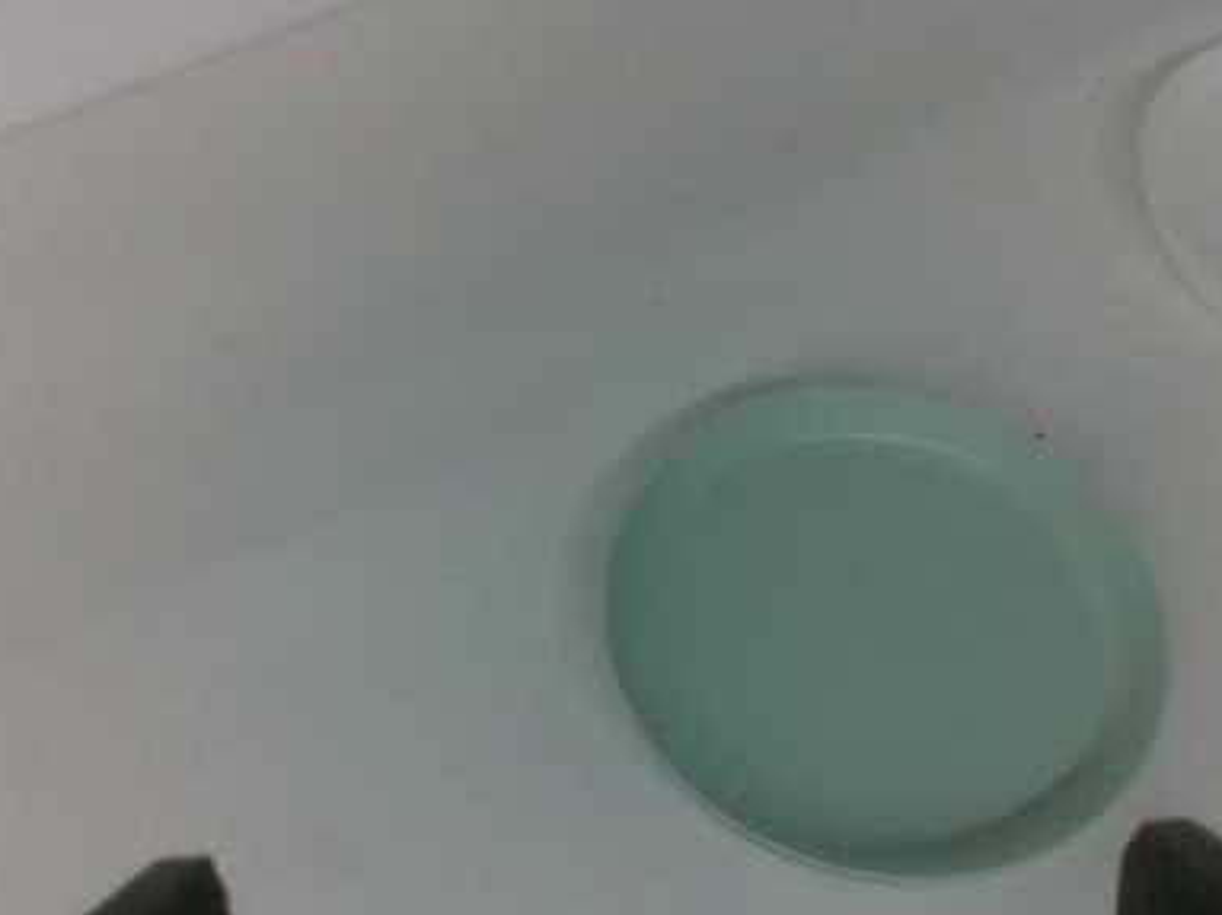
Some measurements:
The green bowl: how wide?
18.5 centimeters

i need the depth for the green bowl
49.6 centimeters

